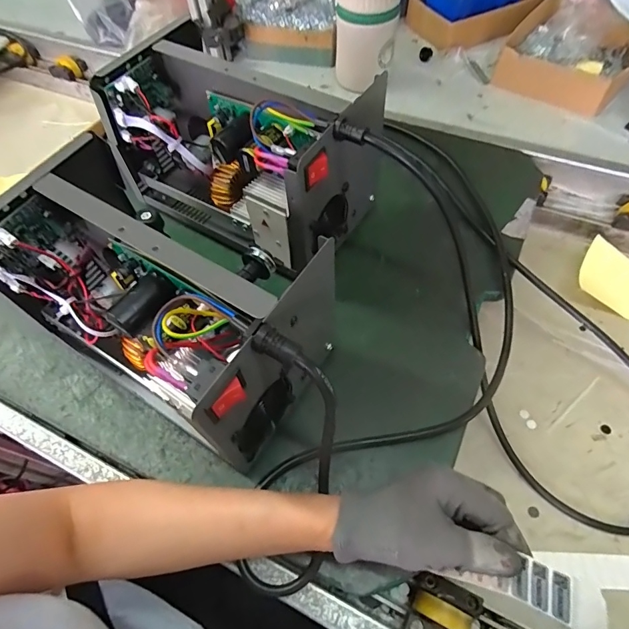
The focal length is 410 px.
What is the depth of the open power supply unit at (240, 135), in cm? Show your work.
Edges: (89, 88), (378, 165)
Actual span ≈ 33.4 cm
Span in the image = sqrt((378 - 89)^2 + (165 - 88)^2) = 299 px
Depth = focal length * actual span / span in the image = 410 * 33.4 / 299 = 45.8 cm
